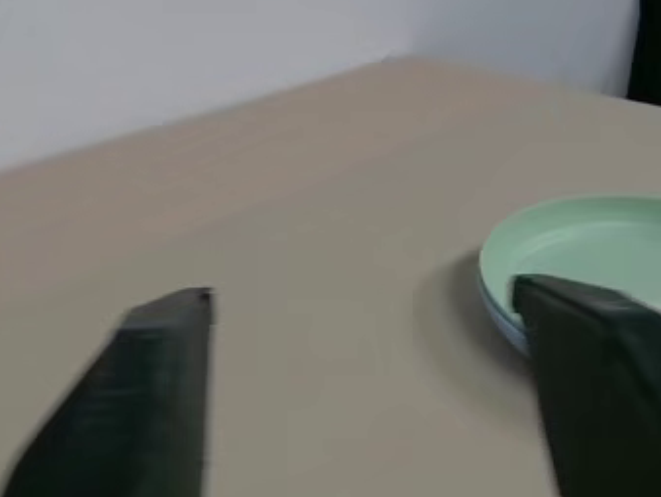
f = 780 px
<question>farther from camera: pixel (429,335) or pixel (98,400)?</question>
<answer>pixel (429,335)</answer>
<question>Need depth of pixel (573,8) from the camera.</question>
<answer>1089 millimeters</answer>
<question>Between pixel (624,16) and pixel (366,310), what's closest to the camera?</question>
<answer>pixel (366,310)</answer>
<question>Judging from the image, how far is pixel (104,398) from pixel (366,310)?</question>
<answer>346 millimeters</answer>
